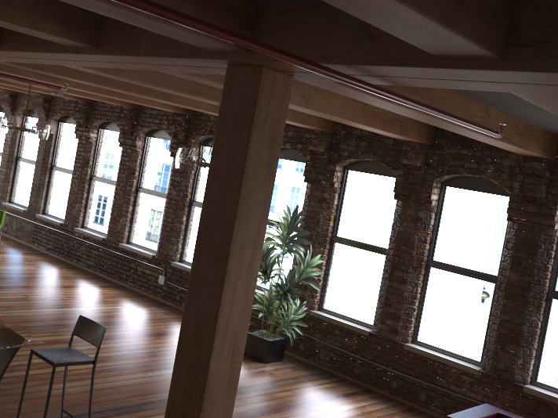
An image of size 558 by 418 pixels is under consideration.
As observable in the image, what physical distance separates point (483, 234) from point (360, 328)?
6.49ft

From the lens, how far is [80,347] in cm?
822

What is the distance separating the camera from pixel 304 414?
7.47 m

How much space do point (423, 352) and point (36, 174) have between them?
9.38m

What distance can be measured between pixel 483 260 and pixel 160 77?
4265 millimetres

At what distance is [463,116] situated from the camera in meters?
5.85

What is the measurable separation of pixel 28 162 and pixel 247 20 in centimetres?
1232

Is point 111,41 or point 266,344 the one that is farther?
point 266,344

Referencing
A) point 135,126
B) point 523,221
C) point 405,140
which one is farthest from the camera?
point 135,126

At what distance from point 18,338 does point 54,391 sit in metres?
1.77

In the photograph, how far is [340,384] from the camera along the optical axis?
28.9 feet

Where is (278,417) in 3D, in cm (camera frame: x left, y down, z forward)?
(1, 214, 723)

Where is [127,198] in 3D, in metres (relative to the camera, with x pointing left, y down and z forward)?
(2.73, -0.19, 12.39)

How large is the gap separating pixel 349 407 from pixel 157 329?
3.06 m

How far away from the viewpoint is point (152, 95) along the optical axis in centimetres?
883

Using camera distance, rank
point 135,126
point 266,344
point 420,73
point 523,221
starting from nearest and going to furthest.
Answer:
point 420,73 < point 523,221 < point 266,344 < point 135,126

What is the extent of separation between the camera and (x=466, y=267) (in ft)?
27.5

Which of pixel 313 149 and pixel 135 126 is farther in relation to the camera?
pixel 135 126

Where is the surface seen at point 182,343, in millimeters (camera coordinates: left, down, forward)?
(579, 807, 4189)

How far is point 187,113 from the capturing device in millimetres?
11254

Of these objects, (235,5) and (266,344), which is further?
(266,344)

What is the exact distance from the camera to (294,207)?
10107mm

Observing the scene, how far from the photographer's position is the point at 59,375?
23.6 feet
